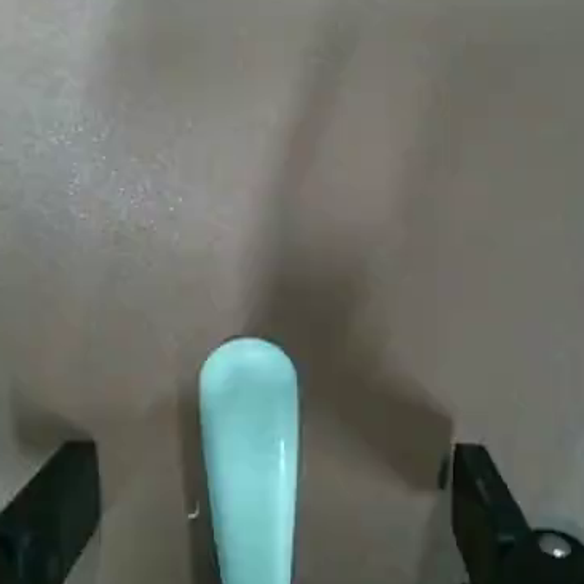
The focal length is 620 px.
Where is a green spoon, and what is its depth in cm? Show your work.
Pixel: (252, 477)
Edges: (206, 482), (297, 482)
Apparent size = 297 - 206 = 91 px
Real size: about 2.1 cm
Depth = focal length * real size / apparent size = 620 * 2.1 / 91 = 14.3 cm
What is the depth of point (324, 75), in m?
0.127
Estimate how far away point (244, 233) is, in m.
0.132
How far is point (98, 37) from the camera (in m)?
0.123
